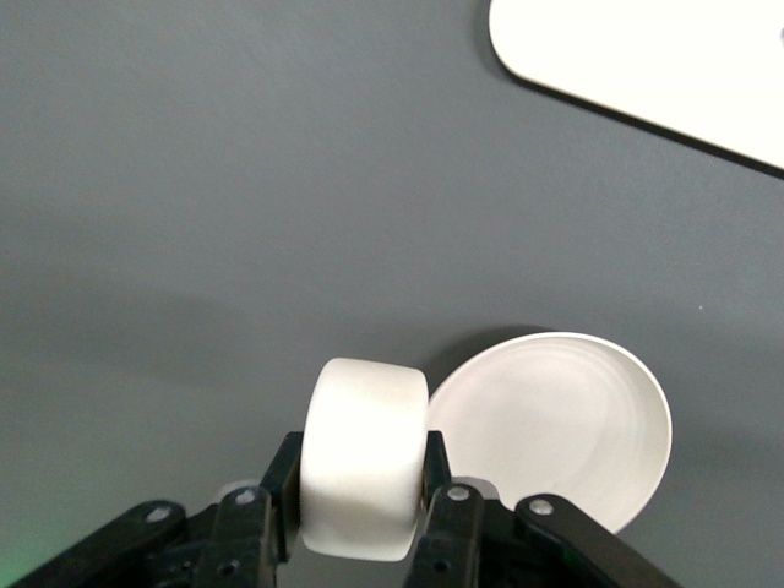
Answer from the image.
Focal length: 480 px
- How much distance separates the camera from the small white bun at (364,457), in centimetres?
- Somewhere near 13.8 centimetres.
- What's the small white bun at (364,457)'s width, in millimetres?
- Looks like 36 millimetres.
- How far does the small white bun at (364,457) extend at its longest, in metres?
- About 0.061 metres.
